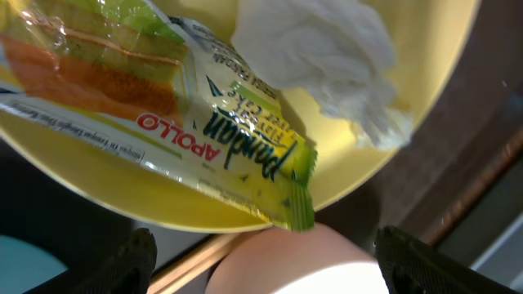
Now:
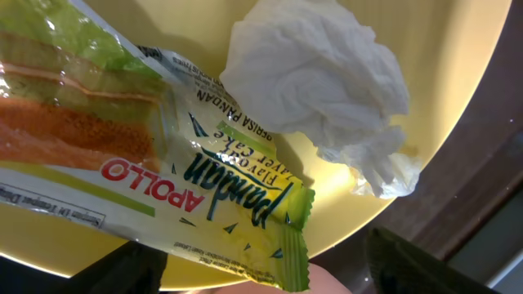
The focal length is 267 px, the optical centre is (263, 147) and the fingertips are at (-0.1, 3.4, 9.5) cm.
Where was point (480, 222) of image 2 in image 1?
[484, 189]
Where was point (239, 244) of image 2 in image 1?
[253, 191]
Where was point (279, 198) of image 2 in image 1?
[286, 155]
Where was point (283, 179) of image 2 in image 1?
[288, 137]
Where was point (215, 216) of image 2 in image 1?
[230, 166]
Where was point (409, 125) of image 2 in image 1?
[401, 83]
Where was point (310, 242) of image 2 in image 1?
[317, 198]
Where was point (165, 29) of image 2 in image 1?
[184, 2]
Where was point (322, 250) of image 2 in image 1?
[328, 203]
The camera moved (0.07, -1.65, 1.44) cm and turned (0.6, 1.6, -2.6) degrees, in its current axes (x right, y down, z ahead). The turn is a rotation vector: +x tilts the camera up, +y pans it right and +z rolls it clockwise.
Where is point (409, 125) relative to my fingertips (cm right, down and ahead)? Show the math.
Match in image 1: (401, 83)
Lens distortion: small
Corrected for the turn = (401, 83) rotated by (-0.6, -1.6, 2.6) degrees = (394, 93)
Disparity in y = 93 - 125 = -32 px
Pixels from centre = 93 - 147 = -54 px
Depth = (focal length · move down - pixels from centre · move ahead) / disparity = (267 · (-1.65) - (-54) · 1.44) / (-32) = (-440.55 - (-77.76)) / (-32) = -362.79 / (-32) = 11.3 cm
Right of the camera = (x - centre x) · depth / focal length = (409 - 263) · 11.3 / 267 = 6.2 cm
Down from the camera = (y - centre y) · depth / focal length = (125 - 147) · 11.3 / 267 = -0.9 cm
Offset = (right, down, depth) - fingertips = (6.2, -0.9, 11.3) - (-0.1, 3.4, 9.5) = (6.3, -4.3, 1.8) cm
Between the fingers? no
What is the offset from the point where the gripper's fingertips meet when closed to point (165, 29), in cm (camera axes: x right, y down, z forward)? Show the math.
Match in image 1: (184, 2)
Lens distortion: small
Corrected for the turn = (184, 2) rotated by (-0.6, -1.6, 2.6) degrees = (183, 1)
Disparity in y = 1 - 29 = -28 px
Pixels from centre = 1 - 147 = -146 px
Depth = (focal length · move down - pixels from centre · move ahead) / disparity = (267 · (-1.65) - (-146) · 1.44) / (-28) = (-440.55 - (-210.24)) / (-28) = -230.31 / (-28) = 8.2 cm
Right of the camera = (x - centre x) · depth / focal length = (165 - 263) · 8.2 / 267 = -3.0 cm
Down from the camera = (y - centre y) · depth / focal length = (29 - 147) · 8.2 / 267 = -3.6 cm
Offset = (right, down, depth) - fingertips = (-3.0, -3.6, 8.2) - (-0.1, 3.4, 9.5) = (-2.9, -7.0, -1.3) cm
Between the fingers? no
